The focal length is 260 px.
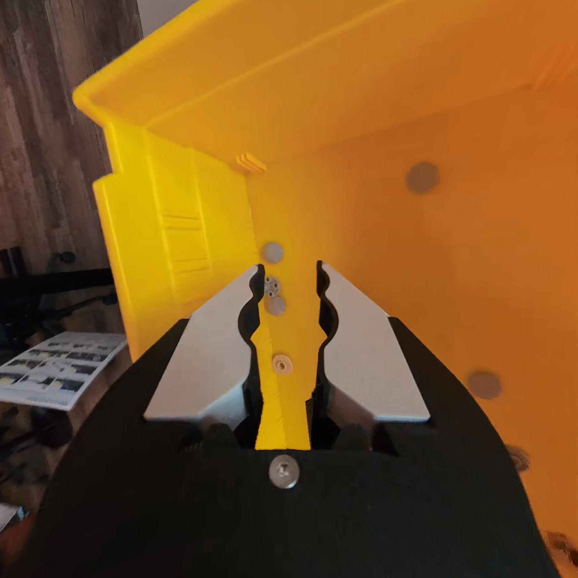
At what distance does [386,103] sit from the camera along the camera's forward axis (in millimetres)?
130

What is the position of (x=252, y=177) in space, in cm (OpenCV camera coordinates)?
(-2.6, -8.1, 19.0)

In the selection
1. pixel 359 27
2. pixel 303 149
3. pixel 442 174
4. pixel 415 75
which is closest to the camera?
pixel 359 27

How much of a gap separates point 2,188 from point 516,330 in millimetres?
2586

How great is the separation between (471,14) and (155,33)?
0.104 meters

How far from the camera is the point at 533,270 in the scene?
0.134m

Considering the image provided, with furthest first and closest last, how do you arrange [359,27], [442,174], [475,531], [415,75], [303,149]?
[303,149], [442,174], [415,75], [359,27], [475,531]

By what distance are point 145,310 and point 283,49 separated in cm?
12.1

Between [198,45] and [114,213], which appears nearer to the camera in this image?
[198,45]

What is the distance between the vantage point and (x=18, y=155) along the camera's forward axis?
5.117 feet

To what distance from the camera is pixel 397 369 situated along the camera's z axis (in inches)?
2.92

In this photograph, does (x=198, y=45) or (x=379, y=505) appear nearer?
(x=379, y=505)

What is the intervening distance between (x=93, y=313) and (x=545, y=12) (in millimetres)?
1908

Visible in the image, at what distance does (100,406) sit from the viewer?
0.067 m

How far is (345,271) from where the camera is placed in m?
0.175

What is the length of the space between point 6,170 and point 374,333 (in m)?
2.466

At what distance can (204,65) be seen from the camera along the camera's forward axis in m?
0.096

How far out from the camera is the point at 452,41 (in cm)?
9.5

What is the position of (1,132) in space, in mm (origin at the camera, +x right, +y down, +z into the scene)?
(-1712, -935, 1585)

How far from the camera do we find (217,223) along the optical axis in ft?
0.546

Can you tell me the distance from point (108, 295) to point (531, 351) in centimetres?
164.2

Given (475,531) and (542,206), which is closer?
(475,531)

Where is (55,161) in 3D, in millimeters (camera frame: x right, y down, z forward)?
(-1255, -687, 1427)
